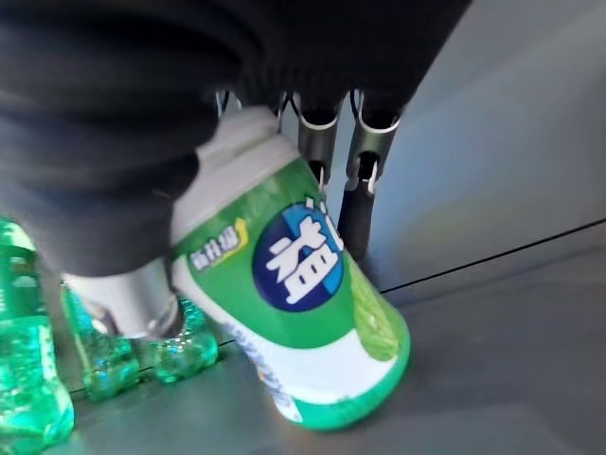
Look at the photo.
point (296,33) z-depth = 0.06 meters
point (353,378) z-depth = 0.09 meters
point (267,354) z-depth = 0.09 meters
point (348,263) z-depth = 0.09 meters
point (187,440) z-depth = 0.16 meters
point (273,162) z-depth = 0.08 meters
